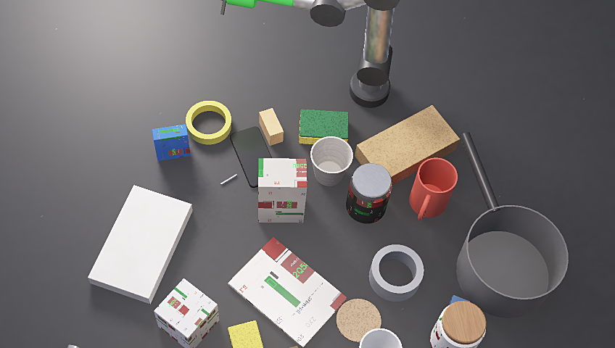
> Point (11,259): more than 90 centimeters from the lens or not?
yes
> What's the z-distance of the phone located at (250,151) from the camera in cm? Roughly is fine.
Roughly 192 centimeters.
> Give me the range from the camera to point (143,320). [cm] Roughly is fine.
Maybe 174 centimeters.
> Is the box located at (281,190) or is point (434,77) the farther one from the camera?
I'd go with point (434,77).
> Under 76 centimeters from the camera, the coaster located at (357,319)?
no
> between point (255,300) and point (328,88) which is further from camera
Point (328,88) is the farther one.
> is the camera less than 400 centimeters away from point (417,203)
yes
